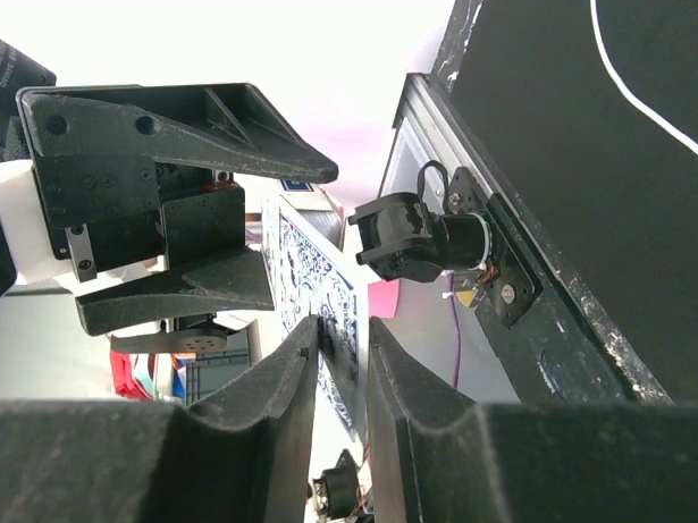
* **depth at pixel (303, 89) (millimetres):** 657
* **farther object (the card located at (317, 272) | pixel (32, 44)):** pixel (32, 44)
* **nearer to lens (pixel (53, 304) / pixel (652, 460)):** pixel (652, 460)
